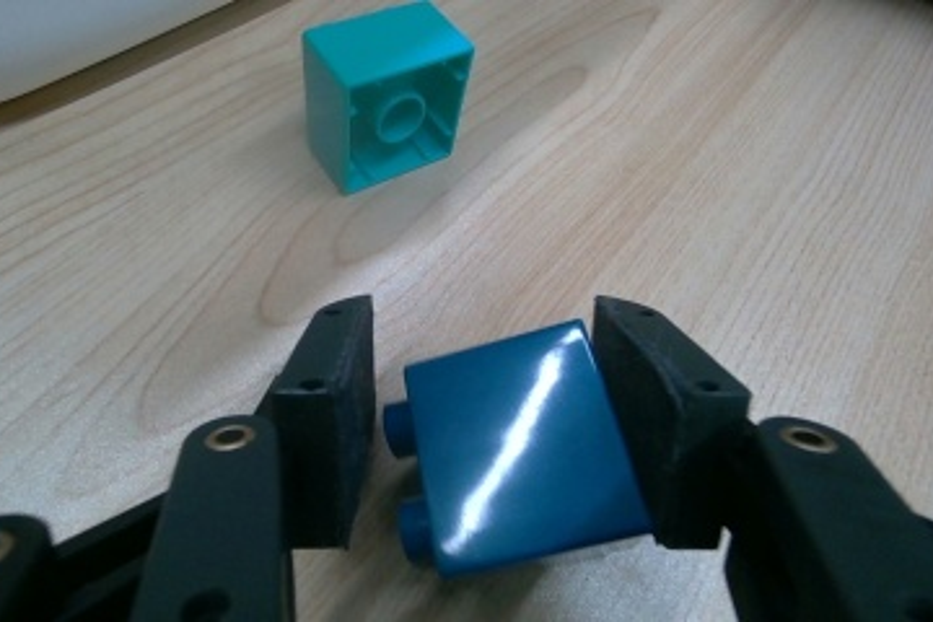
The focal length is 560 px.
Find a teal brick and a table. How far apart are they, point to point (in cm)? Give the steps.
Teal brick: pixel (387, 92), depth ≈ 11.7 cm
Table: pixel (783, 195), depth ≈ 15.7 cm
Difference across the image ≈ 10.9 cm
Depth difference = 15.7 - 11.7 = 4.0 cm
Total distance = √(difference across the image² + depth difference²) = √(10.9² + 4.0²) = 11.6 cm
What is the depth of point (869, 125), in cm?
18.0
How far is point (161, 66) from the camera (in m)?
0.148
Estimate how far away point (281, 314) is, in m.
0.117
